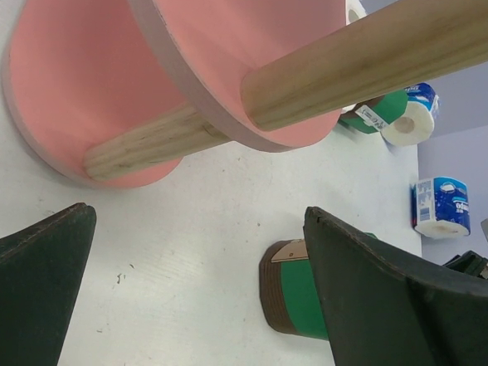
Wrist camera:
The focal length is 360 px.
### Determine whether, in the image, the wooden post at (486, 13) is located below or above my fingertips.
The wooden post at (486, 13) appears above the fingertips in the image.

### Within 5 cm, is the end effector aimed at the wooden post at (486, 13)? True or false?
false

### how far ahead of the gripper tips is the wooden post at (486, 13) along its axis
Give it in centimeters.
About 1.9 cm, forward only.

